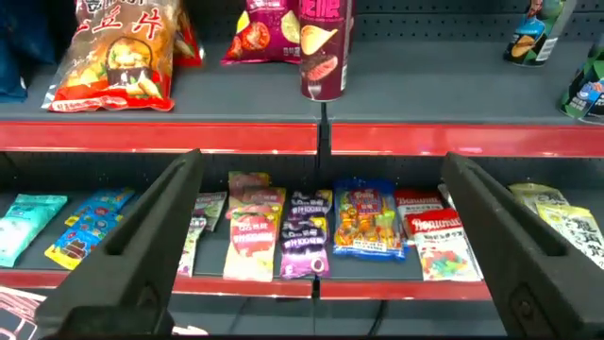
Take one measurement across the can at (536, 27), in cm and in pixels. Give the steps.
Actual size ≈ 5.9 cm
Endpoints: (522, 20), (556, 38)
Size in pixels = √((556 − 522)² + (38 − 20)²) = 38 px
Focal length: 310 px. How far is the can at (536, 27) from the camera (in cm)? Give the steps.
Depth = focal length × actual size ÷ size in pixels = 310 × 5.9 ÷ 38 = 48.1 cm
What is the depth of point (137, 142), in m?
0.418
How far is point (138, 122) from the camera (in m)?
0.414
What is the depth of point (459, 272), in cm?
68.6
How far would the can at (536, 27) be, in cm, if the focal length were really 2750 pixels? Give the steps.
Depth = focal length × actual size ÷ size in pixels = 2750 × 5.9 ÷ 38 = 427.0 cm
